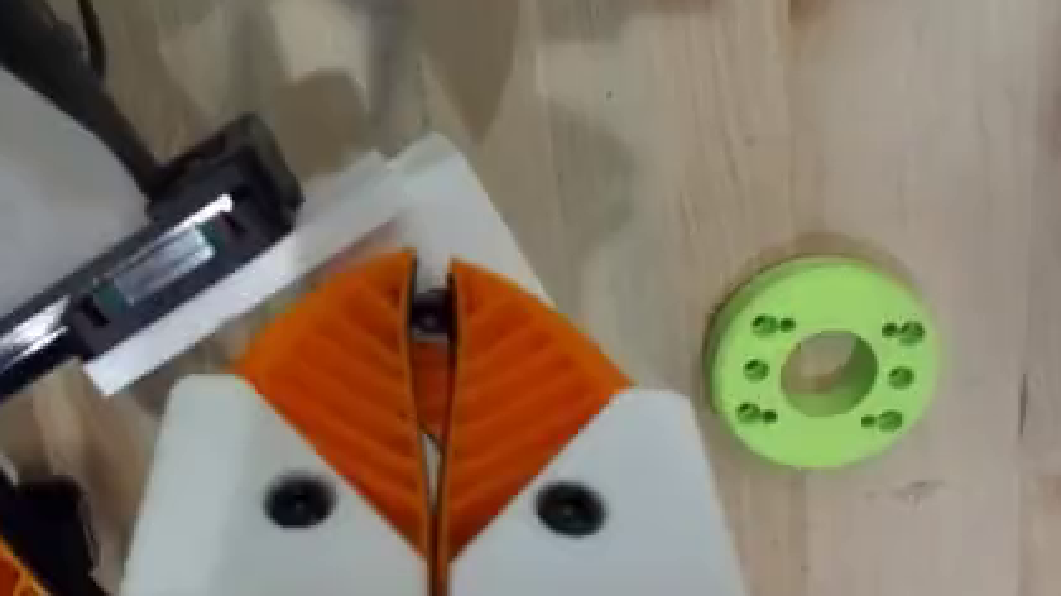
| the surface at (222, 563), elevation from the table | 0.265 meters |
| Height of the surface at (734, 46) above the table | 0.000 meters |
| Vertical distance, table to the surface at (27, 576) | 0.174 meters |
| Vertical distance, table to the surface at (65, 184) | 0.199 meters |
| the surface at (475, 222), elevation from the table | 0.170 meters |
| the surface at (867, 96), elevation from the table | 0.000 meters |
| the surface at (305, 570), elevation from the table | 0.266 meters |
